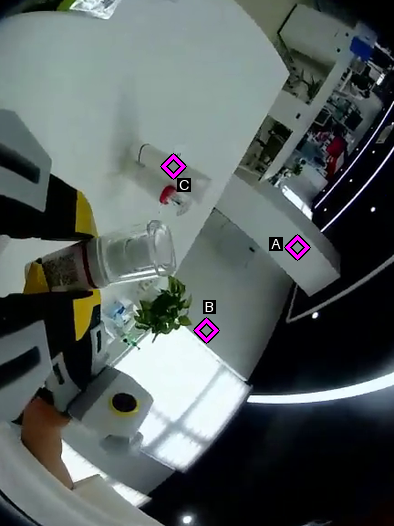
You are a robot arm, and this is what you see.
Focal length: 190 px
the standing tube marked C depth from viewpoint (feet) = 1.0
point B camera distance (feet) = 8.6
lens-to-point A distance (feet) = 8.1
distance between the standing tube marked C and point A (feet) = 8.7
